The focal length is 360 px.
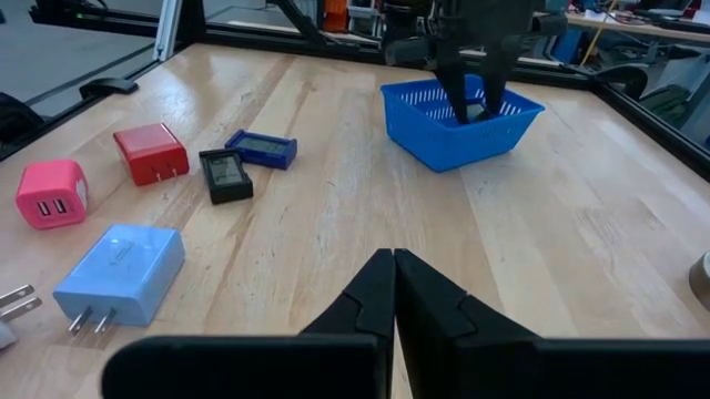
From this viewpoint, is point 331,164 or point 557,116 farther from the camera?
point 557,116

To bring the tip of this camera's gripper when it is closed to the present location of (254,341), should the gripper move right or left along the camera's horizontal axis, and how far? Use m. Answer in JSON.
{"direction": "left", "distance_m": 0.021}

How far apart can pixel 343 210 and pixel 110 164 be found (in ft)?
0.71

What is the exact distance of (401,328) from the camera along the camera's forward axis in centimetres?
8.9

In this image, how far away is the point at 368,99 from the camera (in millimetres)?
502

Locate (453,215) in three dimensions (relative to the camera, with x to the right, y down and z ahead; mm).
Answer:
(84, 12, 316)

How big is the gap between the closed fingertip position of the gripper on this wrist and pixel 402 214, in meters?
0.20

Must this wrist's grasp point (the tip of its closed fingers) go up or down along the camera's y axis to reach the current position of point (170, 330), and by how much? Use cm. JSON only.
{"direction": "down", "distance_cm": 5.5}

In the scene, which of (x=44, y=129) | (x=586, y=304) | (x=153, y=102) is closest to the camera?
(x=586, y=304)

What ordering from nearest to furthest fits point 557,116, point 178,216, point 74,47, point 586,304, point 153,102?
point 586,304, point 178,216, point 153,102, point 557,116, point 74,47

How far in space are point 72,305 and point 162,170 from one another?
143mm

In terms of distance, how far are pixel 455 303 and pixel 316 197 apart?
0.827ft

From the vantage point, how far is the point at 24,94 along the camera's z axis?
2.04m

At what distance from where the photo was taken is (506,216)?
32.3 centimetres

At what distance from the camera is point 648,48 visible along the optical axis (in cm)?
260.9

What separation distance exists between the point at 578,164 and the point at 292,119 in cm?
34.0

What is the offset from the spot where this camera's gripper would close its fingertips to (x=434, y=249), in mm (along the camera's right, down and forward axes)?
(49, 19, 170)

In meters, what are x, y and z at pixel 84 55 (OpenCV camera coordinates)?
(-1.978, -1.060, 2.595)

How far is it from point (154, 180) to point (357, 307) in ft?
0.98

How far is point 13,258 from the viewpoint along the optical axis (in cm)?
23.1

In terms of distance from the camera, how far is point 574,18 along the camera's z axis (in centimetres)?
177.1

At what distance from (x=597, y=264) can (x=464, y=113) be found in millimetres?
193

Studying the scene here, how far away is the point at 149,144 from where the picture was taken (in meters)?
0.30

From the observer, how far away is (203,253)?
0.25 meters

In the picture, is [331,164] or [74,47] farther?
[74,47]

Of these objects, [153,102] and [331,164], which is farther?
[153,102]

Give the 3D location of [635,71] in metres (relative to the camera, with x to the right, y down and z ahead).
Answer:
(0.472, -0.222, 0.607)
